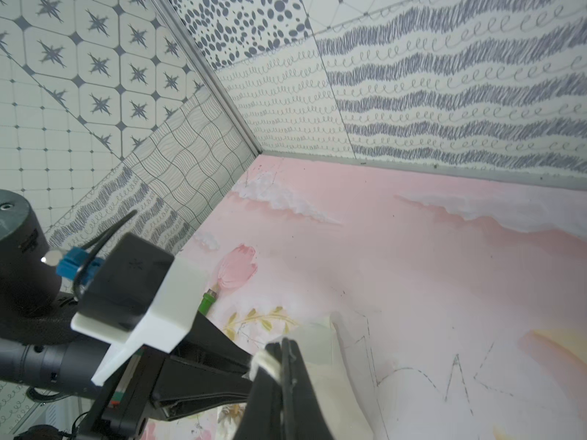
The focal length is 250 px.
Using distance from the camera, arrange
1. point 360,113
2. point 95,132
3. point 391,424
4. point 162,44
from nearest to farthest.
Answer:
point 391,424 → point 360,113 → point 95,132 → point 162,44

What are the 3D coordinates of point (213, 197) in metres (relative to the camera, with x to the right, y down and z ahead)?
(-0.274, -0.074, 0.822)

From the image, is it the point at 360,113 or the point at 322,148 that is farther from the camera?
the point at 322,148

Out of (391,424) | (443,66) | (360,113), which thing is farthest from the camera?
(360,113)

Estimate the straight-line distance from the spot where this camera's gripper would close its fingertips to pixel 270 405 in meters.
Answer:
0.031

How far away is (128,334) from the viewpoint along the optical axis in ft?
0.356

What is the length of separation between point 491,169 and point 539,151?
67mm

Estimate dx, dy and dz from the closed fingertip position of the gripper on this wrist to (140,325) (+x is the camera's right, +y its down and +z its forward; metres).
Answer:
(-0.059, -0.007, 0.005)

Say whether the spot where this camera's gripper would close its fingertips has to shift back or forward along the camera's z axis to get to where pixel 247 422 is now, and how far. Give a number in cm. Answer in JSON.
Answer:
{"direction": "back", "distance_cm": 3.5}

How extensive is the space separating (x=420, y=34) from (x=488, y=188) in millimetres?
245

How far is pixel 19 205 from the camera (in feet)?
0.431

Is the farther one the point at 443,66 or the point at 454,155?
the point at 454,155

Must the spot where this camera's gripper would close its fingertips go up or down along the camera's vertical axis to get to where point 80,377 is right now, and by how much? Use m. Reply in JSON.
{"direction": "down", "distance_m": 0.044}

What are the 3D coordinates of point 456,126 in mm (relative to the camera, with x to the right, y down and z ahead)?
(268, -145, 424)

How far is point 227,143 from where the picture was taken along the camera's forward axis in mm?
814

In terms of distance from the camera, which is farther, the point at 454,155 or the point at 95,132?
the point at 95,132

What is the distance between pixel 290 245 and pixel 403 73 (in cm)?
35.3

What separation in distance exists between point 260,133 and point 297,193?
0.301 metres

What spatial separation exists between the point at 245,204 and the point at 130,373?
575 millimetres

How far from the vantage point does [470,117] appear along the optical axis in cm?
39.9

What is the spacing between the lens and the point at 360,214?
0.499 metres

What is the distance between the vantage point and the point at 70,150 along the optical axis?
531 millimetres

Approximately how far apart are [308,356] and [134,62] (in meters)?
0.728

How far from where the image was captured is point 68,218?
554 mm

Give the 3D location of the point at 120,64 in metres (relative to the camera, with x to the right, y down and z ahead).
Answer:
(-0.421, -0.353, 0.565)

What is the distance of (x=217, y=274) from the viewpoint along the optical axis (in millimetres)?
580

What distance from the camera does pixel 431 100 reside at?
0.413 metres
